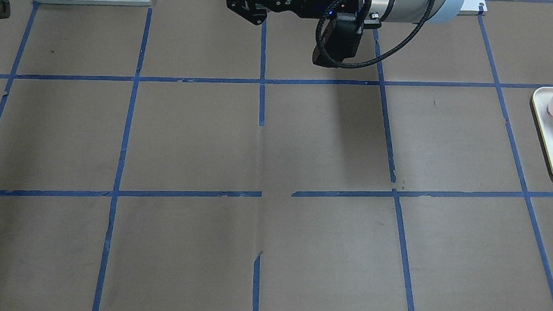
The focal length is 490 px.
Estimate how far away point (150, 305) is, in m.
0.753
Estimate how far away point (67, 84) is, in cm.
94.3
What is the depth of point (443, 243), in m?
0.826
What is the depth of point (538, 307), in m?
0.774
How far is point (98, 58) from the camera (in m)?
0.982
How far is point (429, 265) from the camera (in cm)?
80.3
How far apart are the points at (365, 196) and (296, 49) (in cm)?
34.3
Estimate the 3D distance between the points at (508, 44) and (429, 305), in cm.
58.3
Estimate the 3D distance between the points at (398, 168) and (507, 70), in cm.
34.0
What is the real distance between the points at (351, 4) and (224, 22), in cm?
52.0
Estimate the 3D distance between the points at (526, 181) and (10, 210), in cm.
90.7
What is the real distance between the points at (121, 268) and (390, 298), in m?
0.431
